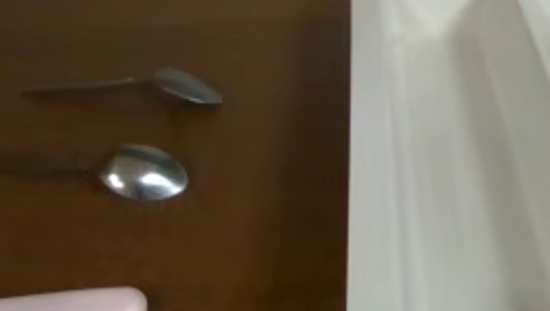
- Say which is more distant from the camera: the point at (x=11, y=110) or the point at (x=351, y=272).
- the point at (x=11, y=110)
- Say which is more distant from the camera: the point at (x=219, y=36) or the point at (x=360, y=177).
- the point at (x=219, y=36)
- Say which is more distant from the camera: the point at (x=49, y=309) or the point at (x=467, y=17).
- the point at (x=467, y=17)
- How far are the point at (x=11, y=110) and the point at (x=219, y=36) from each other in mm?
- 132 mm
